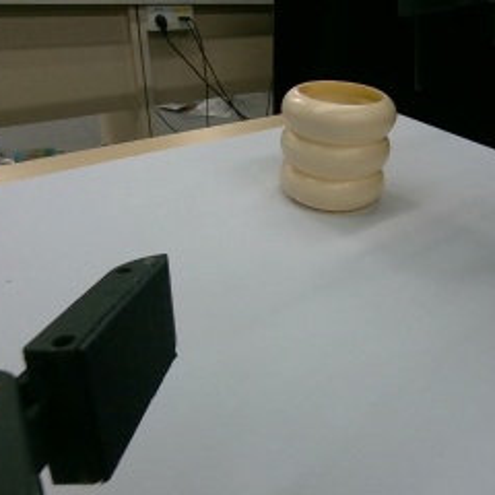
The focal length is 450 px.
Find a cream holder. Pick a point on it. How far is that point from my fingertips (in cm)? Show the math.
Where the fingertips would meet: at (345, 277), depth ≈ 11.4 cm
Cream holder: at (339, 112), depth ≈ 36.4 cm
Ahead = object depth − fingertip depth = 36.4 − 11.4 = 25.0 cm
Right of the fingertips ≈ 1.6 cm
Down from the fingertips ≈ -11.8 cm
Total distance = √(ahead² + right² + down²) = √(25.0² + 1.6² + (-11.8)²) = 27.7 cm
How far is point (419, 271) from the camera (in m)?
0.354
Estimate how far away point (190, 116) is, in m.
2.168
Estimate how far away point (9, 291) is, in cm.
29.7
